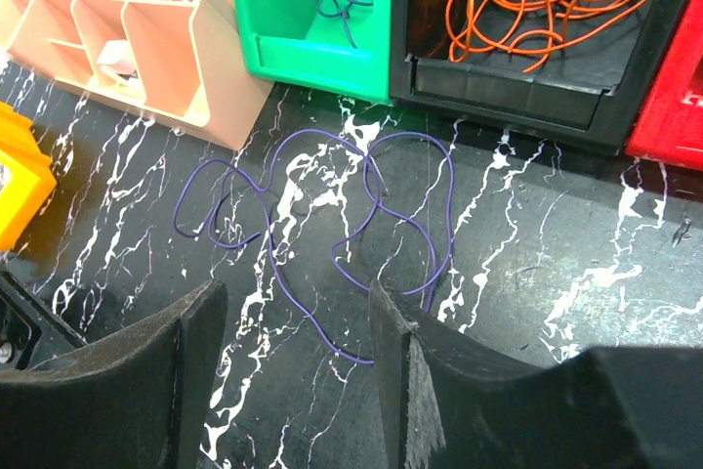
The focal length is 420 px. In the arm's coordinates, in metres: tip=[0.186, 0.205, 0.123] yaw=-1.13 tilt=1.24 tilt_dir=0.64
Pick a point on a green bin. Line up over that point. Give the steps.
Green bin: at (300, 53)
Spot straight below the gripper: (398, 323)
Offset right in the picture ≈ -0.038 m
Offset up in the picture ≈ 0.172 m
Picture right, in the arm's axes = (cos(yaw), sin(yaw)) = (cos(-1.13), sin(-1.13)) = (0.427, -0.904)
Picture up, in the arm's axes = (-sin(yaw), cos(yaw)) = (0.904, 0.427)
Move = offset right * picture right + offset up * picture up = -0.038 * (0.427, -0.904) + 0.172 * (0.904, 0.427) = (0.139, 0.108) m
Goal = tip + move = (0.186, 0.205) + (0.139, 0.108) = (0.325, 0.313) m
Distance to move = sqrt(0.139^2 + 0.108^2) = 0.176 m
Lined up before moving (within 0.02 m)? 0.176 >= 0.02, so no
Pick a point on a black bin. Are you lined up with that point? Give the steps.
Black bin: at (570, 103)
Spot straight below the gripper: (398, 323)
Offset right in the picture ≈ 0.101 m
Offset up in the picture ≈ 0.088 m
Picture right, in the arm's axes = (cos(yaw), sin(yaw)) = (cos(-1.13), sin(-1.13)) = (0.427, -0.904)
Picture up, in the arm's axes = (-sin(yaw), cos(yaw)) = (0.904, 0.427)
Move = offset right * picture right + offset up * picture up = 0.101 * (0.427, -0.904) + 0.088 * (0.904, 0.427) = (0.123, -0.054) m
Goal = tip + move = (0.186, 0.205) + (0.123, -0.054) = (0.309, 0.151) m
Distance to move = sqrt(0.123^2 + (-0.054)^2) = 0.134 m
Lined up (within 0.02 m)? 0.134 >= 0.02, so no
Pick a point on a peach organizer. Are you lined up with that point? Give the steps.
Peach organizer: at (186, 78)
Spot straight below the gripper: (398, 323)
Offset right in the picture ≈ -0.168 m
Offset up in the picture ≈ 0.218 m
Picture right, in the arm's axes = (cos(yaw), sin(yaw)) = (cos(-1.13), sin(-1.13)) = (0.427, -0.904)
Picture up, in the arm's axes = (-sin(yaw), cos(yaw)) = (0.904, 0.427)
Move = offset right * picture right + offset up * picture up = -0.168 * (0.427, -0.904) + 0.218 * (0.904, 0.427) = (0.125, 0.245) m
Goal = tip + move = (0.186, 0.205) + (0.125, 0.245) = (0.311, 0.450) m
Distance to move = sqrt(0.125^2 + 0.245^2) = 0.275 m
Lined up (within 0.02 m)? 0.275 >= 0.02, so no
